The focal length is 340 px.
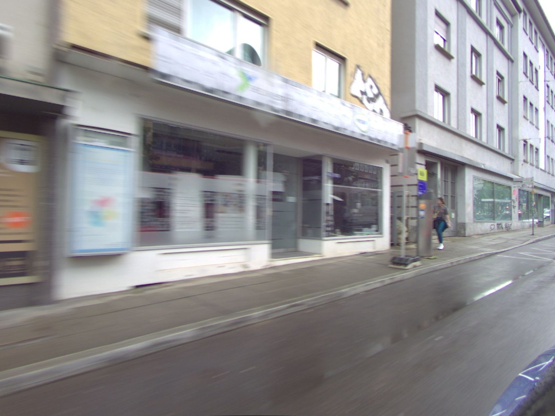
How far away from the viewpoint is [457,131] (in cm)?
1565

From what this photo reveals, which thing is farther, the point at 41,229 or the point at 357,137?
the point at 357,137

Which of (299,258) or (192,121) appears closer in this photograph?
(192,121)

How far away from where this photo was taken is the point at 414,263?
8.04 meters

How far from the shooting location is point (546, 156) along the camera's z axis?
90.3ft

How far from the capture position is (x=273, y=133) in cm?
778

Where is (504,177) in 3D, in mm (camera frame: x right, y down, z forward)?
(12522, -1643, 20043)

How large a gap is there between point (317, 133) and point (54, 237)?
637cm

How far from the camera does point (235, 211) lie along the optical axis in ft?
25.4

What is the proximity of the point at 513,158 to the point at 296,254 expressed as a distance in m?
19.9

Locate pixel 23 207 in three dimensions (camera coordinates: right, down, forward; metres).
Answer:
(-3.43, -0.01, 4.42)

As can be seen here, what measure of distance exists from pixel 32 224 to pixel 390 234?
986 centimetres

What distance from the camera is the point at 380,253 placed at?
10.0 metres

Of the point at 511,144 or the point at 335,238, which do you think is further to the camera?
the point at 511,144

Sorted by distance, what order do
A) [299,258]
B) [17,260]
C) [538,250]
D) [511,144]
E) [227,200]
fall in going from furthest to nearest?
[511,144], [538,250], [299,258], [227,200], [17,260]

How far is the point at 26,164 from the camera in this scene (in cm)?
444

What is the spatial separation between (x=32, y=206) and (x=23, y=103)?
132cm

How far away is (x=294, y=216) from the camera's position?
968cm

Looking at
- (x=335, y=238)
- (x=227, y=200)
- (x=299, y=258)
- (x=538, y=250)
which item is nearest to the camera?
(x=227, y=200)

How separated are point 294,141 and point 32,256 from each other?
18.8ft

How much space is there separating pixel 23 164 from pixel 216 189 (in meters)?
3.17

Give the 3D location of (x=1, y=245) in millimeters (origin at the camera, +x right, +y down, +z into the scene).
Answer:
(-3587, 467, 4234)

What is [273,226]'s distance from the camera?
895cm
